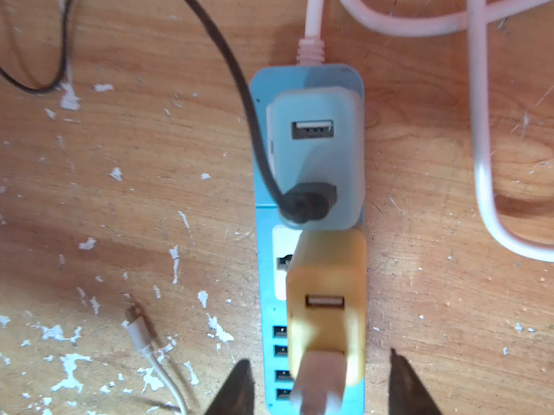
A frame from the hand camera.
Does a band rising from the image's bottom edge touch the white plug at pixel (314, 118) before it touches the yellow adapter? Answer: no
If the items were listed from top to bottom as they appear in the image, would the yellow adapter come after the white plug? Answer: yes
